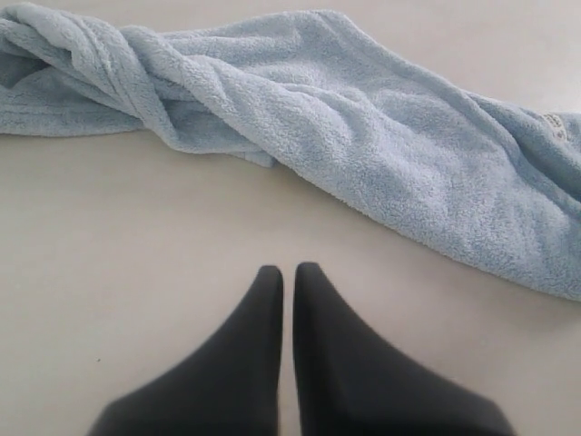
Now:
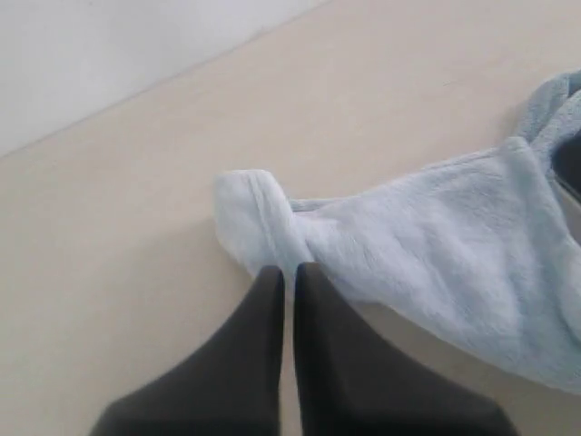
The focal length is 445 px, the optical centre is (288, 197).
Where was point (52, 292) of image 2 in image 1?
out of view
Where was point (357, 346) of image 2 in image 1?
on the gripper
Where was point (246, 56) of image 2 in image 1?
out of view
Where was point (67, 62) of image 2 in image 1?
out of view
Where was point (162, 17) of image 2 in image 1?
out of view
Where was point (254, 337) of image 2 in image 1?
on the gripper
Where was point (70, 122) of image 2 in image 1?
out of view
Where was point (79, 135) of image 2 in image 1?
out of view
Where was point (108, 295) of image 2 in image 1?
out of view
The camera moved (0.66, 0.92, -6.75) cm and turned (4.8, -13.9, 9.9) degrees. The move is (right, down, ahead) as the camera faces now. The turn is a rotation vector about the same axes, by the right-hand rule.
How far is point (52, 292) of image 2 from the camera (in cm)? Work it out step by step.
Match in image 1: out of view, so can't triangulate
Estimated depth: about 40.1 cm
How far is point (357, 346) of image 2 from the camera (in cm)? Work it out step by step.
Match in image 1: it moves with the camera, so can't triangulate
Estimated depth: about 7.6 cm
